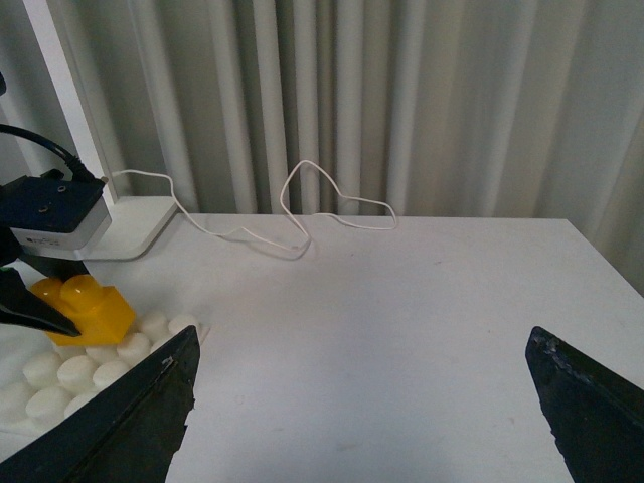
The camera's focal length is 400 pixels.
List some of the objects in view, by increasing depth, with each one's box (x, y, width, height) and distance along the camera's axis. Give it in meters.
white studded baseplate: [0, 311, 209, 125]; 0.319 m
white stand: [84, 196, 92, 64]; 0.561 m

